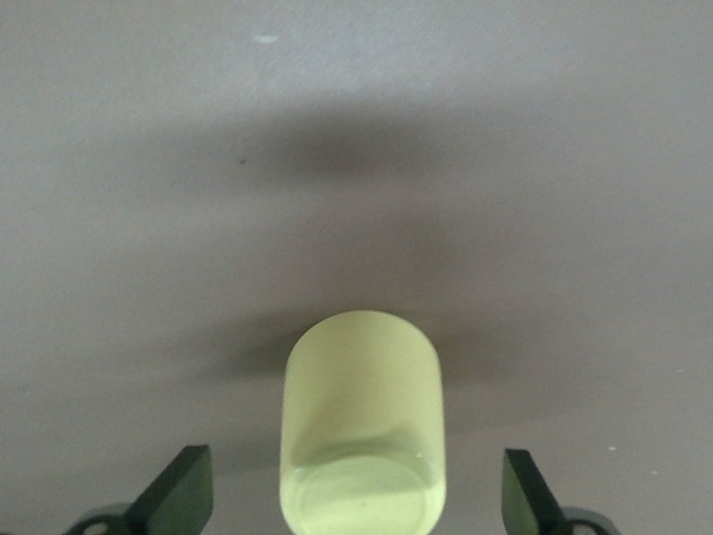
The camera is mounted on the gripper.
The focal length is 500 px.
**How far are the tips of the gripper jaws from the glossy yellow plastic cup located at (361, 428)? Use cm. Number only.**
1.0

